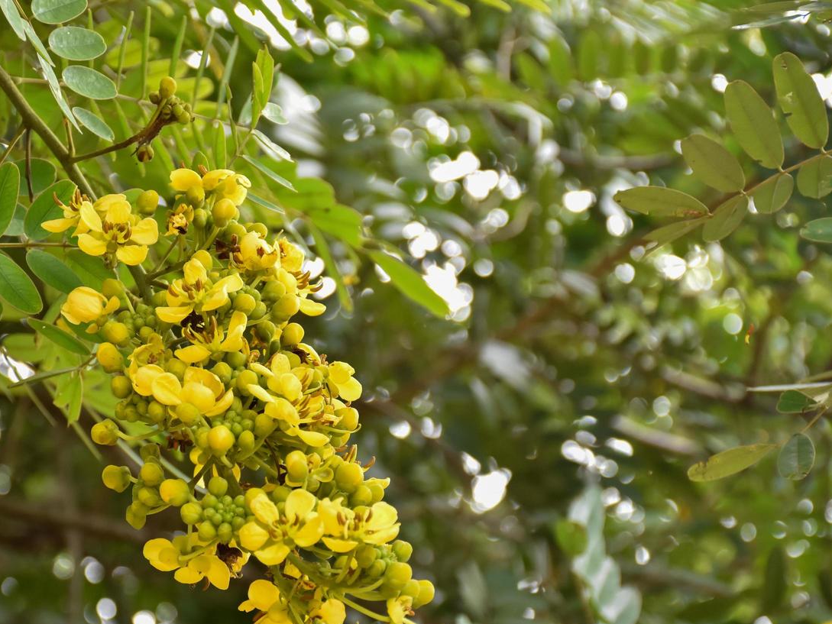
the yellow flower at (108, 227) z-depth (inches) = 15.7
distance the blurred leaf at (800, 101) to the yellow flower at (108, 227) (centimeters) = 22.8
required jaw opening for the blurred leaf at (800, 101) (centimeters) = 1.3
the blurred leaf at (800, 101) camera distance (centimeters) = 47.4
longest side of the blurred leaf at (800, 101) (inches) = 1.3
